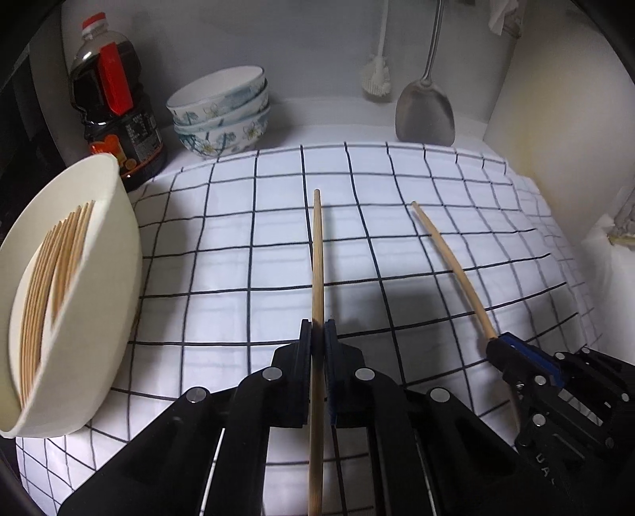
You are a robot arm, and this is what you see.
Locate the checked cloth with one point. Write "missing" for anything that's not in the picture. [238, 238]
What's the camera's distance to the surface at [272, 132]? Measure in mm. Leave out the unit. 305
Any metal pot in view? Nope.
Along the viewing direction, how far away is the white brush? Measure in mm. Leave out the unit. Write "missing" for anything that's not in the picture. 255
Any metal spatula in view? Yep.
